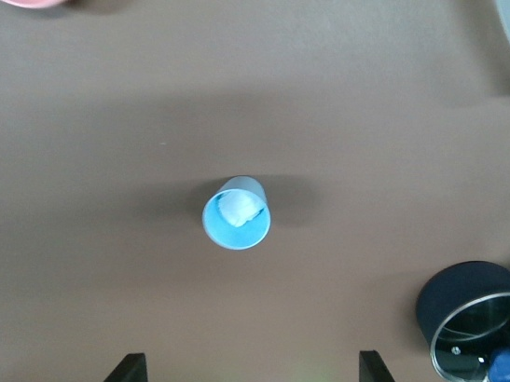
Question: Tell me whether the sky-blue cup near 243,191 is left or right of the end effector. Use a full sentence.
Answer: With respect to the fingers, the sky-blue cup near 243,191 is located on the left.

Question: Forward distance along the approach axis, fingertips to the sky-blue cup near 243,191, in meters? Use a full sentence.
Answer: The forward distance from the fingertips along the approach axis to the sky-blue cup near 243,191 is 0.276 meters.

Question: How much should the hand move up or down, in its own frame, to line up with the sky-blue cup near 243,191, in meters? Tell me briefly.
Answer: It's 0.068 meters up.

